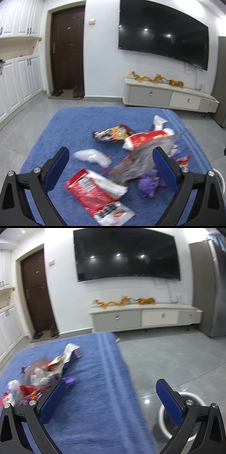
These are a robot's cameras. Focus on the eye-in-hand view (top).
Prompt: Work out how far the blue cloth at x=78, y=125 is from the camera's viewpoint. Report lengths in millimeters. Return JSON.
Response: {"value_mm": 377}

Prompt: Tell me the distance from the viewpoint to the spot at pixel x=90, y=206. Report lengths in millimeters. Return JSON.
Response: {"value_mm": 140}

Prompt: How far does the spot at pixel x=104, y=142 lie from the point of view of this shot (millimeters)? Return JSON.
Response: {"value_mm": 309}

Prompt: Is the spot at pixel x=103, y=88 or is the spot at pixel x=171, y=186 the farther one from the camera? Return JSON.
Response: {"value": "spot at pixel x=103, y=88"}

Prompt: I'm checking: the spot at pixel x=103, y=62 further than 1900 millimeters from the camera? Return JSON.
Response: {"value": false}

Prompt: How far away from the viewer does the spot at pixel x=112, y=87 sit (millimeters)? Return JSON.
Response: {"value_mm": 1581}

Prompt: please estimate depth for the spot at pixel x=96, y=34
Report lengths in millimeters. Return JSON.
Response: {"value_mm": 1188}

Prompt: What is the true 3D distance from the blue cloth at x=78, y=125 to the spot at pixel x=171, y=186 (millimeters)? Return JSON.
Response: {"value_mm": 362}

